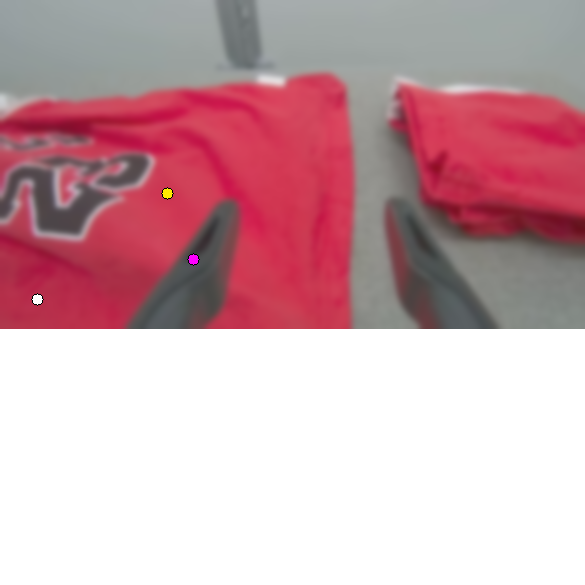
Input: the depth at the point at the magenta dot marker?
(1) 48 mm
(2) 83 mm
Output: 2
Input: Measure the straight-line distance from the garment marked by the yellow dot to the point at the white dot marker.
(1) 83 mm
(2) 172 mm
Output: 1
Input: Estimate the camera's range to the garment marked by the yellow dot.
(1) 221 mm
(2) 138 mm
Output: 1
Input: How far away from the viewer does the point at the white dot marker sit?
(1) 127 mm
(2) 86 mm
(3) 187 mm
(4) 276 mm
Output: 3
